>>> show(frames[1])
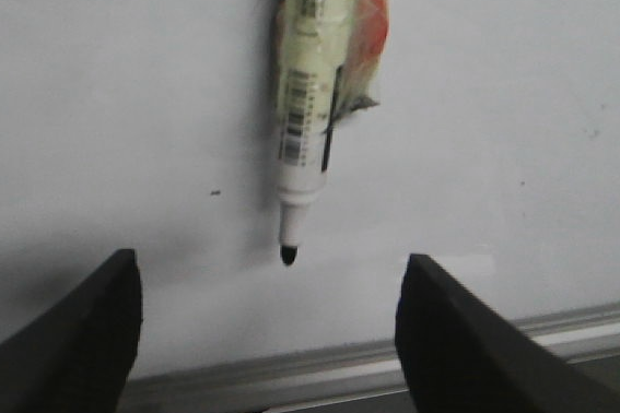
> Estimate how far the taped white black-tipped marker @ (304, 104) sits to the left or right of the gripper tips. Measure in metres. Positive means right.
0.009
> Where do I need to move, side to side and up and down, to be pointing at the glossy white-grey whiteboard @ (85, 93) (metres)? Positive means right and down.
[-0.050, -0.031]
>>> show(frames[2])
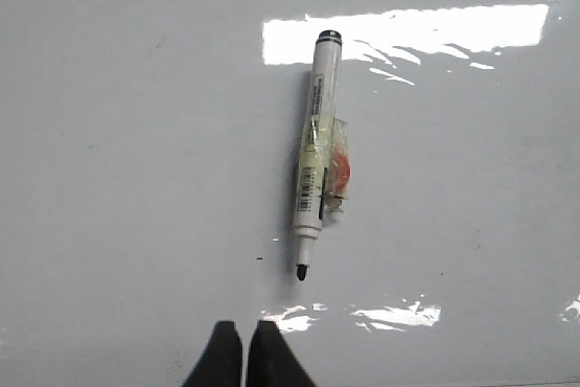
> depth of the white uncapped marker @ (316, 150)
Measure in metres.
0.263
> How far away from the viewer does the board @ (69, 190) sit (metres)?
0.277
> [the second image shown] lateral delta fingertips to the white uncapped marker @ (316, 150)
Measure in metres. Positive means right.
0.038
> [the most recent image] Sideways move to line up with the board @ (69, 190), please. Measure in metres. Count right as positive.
-0.092
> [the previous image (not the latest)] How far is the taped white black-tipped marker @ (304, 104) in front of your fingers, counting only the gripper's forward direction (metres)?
0.026
